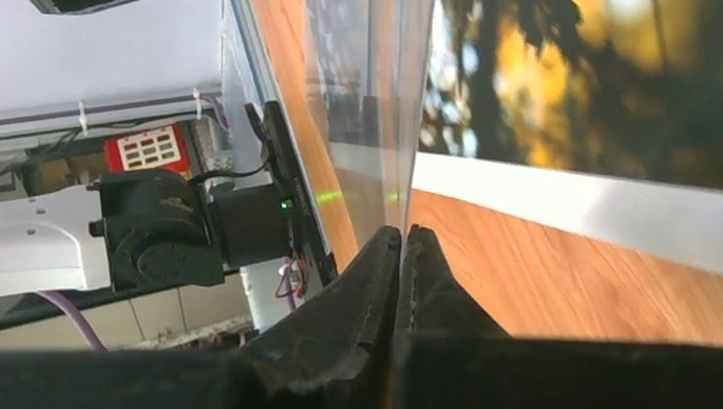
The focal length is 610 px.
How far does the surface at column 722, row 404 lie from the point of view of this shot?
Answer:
~3.1cm
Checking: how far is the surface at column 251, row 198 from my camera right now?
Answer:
~49.4cm
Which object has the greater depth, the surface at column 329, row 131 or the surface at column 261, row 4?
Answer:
The surface at column 261, row 4
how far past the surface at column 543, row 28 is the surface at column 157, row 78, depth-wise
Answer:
~63.4cm
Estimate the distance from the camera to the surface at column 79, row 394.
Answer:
~3.5cm
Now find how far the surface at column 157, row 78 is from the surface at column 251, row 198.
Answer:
~37.4cm
